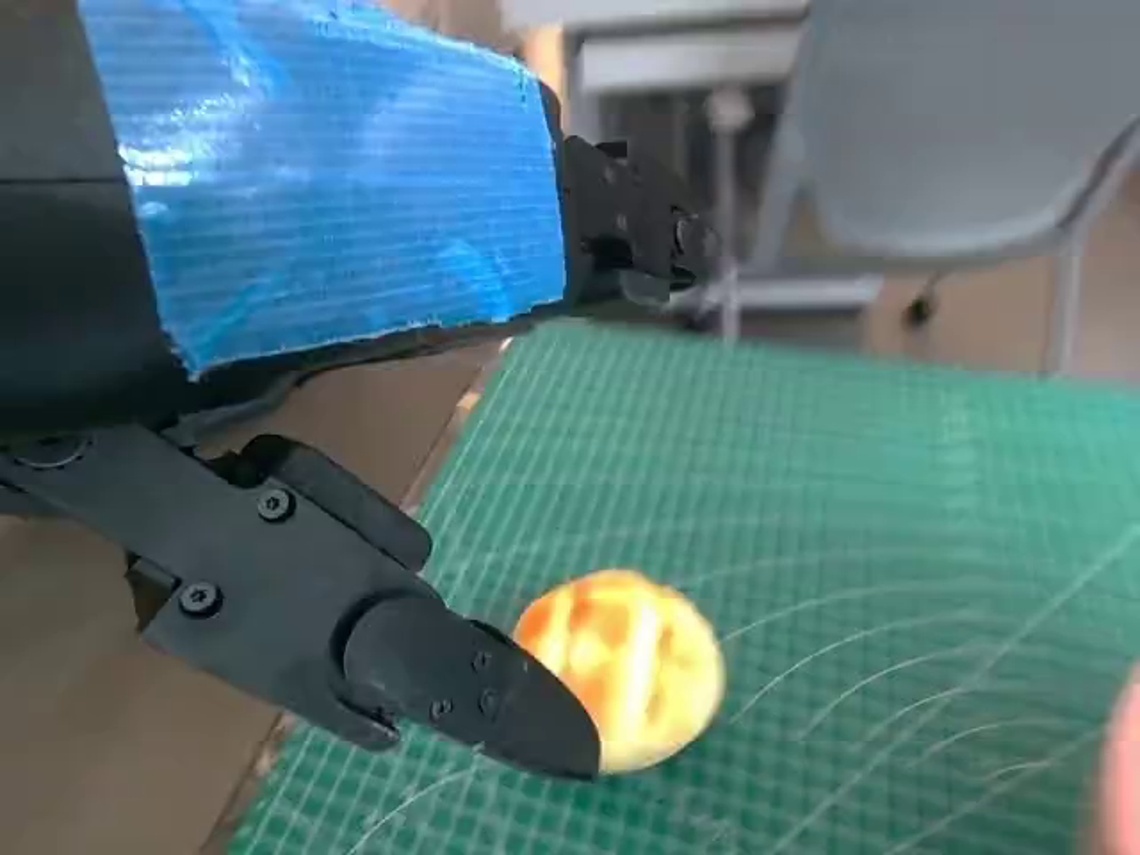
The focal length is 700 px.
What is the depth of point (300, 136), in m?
0.060
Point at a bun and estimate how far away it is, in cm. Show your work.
Location: (624, 668)
Opposite edges: (576, 579), (687, 744)
Span in the image = sqrt((687 - 576)^2 + (744 - 579)^2) = 199 px
Physical span: about 6.7 cm
Depth = focal length * physical span / span in the image = 700 * 6.7 / 199 = 23.6 cm
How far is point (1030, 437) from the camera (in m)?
0.346
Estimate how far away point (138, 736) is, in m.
0.280
